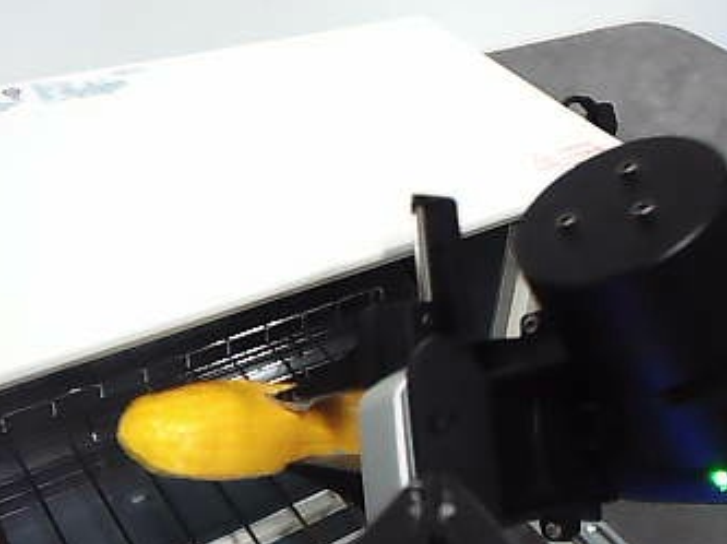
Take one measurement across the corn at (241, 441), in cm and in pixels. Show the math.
True size ~ 4.1 cm
Edges: (237, 379), (244, 479)
Size in pixels = sqrt((244 - 237)**2 + (479 - 379)**2) = 100 px
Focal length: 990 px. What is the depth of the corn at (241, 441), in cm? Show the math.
Depth = focal length * true size / size in pixels = 990 * 4.1 / 100 = 40.6 cm
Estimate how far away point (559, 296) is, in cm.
26.3
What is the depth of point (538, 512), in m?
0.303
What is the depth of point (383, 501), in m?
0.270
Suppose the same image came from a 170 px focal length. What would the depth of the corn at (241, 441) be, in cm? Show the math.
Depth = focal length * true size / size in pixels = 170 * 4.1 / 100 = 7.0 cm
